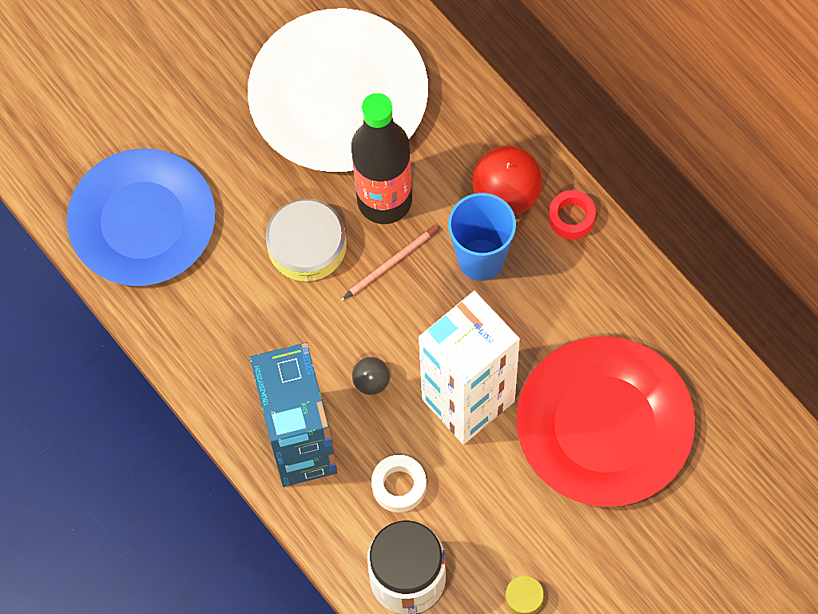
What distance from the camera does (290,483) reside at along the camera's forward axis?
7.504 feet

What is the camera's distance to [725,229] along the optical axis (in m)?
2.622

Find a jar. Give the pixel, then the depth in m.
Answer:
(407,568), 2.162 m

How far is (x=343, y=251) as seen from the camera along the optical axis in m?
2.366

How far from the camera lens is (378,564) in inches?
85.19

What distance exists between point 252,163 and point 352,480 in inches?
14.86

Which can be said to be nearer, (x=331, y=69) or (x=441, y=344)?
(x=441, y=344)

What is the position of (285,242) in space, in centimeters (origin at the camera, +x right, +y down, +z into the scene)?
(-13.1, -6.8, 235.2)

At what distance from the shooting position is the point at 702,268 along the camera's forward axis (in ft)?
9.106

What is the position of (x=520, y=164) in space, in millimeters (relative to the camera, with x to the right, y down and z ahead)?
(118, -151, 2342)

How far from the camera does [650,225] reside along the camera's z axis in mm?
2837

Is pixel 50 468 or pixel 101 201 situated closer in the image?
pixel 101 201

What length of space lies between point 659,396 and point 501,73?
76.5 centimetres

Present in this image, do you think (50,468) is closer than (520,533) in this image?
No

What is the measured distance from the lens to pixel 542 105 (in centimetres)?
288.9

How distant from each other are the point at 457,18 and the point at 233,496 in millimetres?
707

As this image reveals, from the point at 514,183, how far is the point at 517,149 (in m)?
0.044

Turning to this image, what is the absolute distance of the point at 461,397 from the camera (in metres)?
2.165
